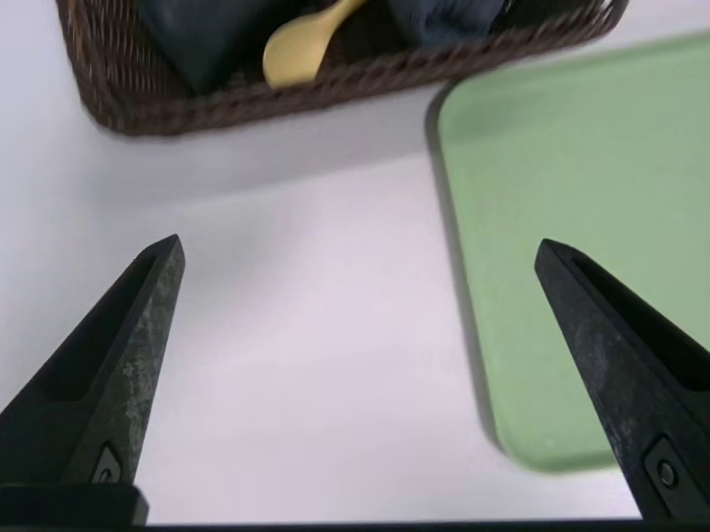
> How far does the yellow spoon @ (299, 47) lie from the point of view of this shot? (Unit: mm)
Its depth is about 314 millimetres.
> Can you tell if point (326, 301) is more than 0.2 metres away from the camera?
Yes
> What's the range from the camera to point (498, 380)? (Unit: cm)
Point (498, 380) sits about 32.1 centimetres away.
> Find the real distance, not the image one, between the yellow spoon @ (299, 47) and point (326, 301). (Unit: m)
Straight line: 0.172 metres.
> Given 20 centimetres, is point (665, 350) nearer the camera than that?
Yes
